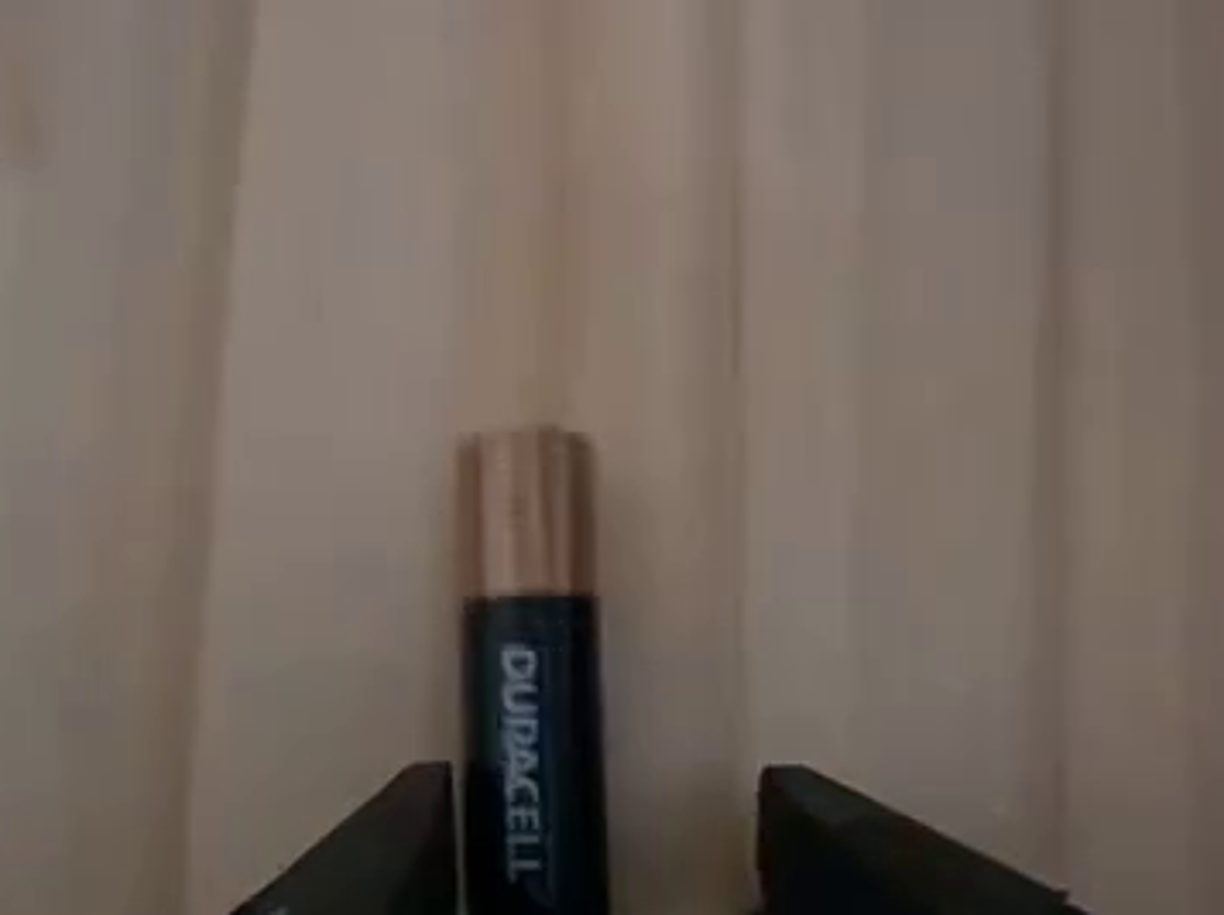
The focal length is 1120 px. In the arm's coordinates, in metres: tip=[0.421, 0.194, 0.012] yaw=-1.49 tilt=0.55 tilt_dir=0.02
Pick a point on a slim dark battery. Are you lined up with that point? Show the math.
Slim dark battery: at (533, 827)
Spot straight below the gripper: (607, 813)
Error right in the image ≈ -0.007 m
Error up in the image ≈ -0.001 m
Image right, in the arm's axes = (cos(yaw), sin(yaw)) = (cos(-1.49), sin(-1.49)) = (0.081, -0.997)
Image up, in the arm's axes = (-sin(yaw), cos(yaw)) = (0.997, 0.081)
Move = error right × image right + error up × image up = -0.007 × (0.081, -0.997) + (-0.001) × (0.997, 0.081) = (-0.002, 0.007) m
Target = tip + move = (0.421, 0.194) + (-0.002, 0.007) = (0.419, 0.201) m
Length of the move = √((-0.002)² + 0.007²) = 0.007 m
Lined up (within 0.02 m)? 0.007 < 0.02, so yes
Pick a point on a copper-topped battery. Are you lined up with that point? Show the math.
Copper-topped battery: at (522, 467)
Spot straight below the gripper: (607, 813)
Error right in the image ≈ -0.007 m
Error up in the image ≈ 0.033 m
Image right, in the arm's axes = (cos(yaw), sin(yaw)) = (cos(-1.49), sin(-1.49)) = (0.081, -0.997)
Image up, in the arm's axes = (-sin(yaw), cos(yaw)) = (0.997, 0.081)
Move = error right × image right + error up × image up = -0.007 × (0.081, -0.997) + 0.033 × (0.997, 0.081) = (0.032, 0.010) m
Target = tip + move = (0.421, 0.194) + (0.032, 0.010) = (0.453, 0.204) m
Length of the move = √(0.032² + 0.010²) = 0.034 m
Lined up (within 0.02 m)? 0.034 ≥ 0.02, so no
